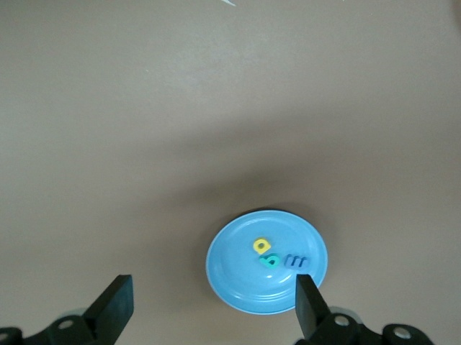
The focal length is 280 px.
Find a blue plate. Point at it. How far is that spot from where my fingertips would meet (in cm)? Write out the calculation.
Where the fingertips would meet: pixel (215, 280), depth ≈ 16.4 cm
Blue plate: pixel (258, 253), depth ≈ 47.0 cm
Ahead = object depth − fingertip depth = 47.0 − 16.4 = 30.6 cm
Right of the fingertips ≈ 5.3 cm
Down from the fingertips ≈ 6.9 cm
Straight-line distance = √(ahead² + right² + down²) = √(30.6² + 5.3² + 6.9²) = 31.8 cm
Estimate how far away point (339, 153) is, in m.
0.43
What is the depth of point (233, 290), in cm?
48.0
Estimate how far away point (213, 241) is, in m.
0.44
